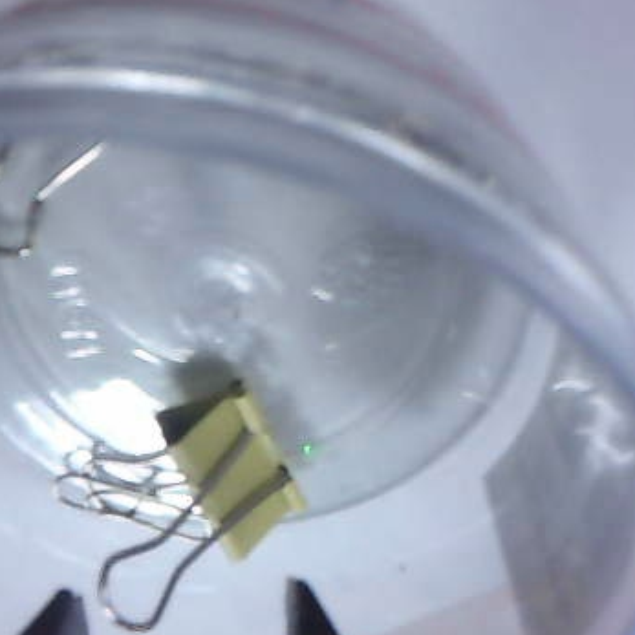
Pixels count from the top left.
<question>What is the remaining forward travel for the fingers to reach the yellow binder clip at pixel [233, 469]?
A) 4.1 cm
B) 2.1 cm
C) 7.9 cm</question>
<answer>A</answer>
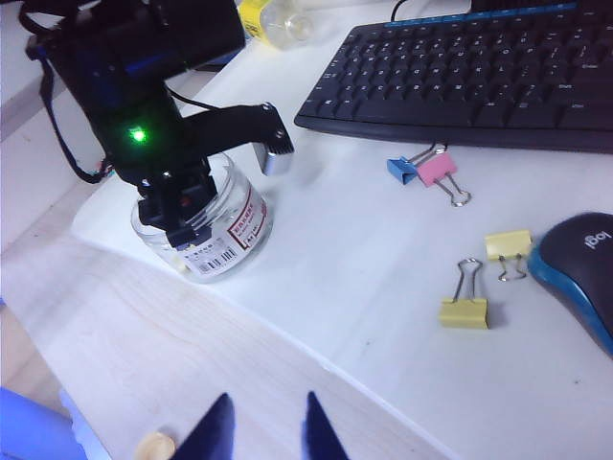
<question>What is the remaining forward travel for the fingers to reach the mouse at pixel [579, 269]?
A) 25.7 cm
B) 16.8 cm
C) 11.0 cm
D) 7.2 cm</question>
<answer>C</answer>
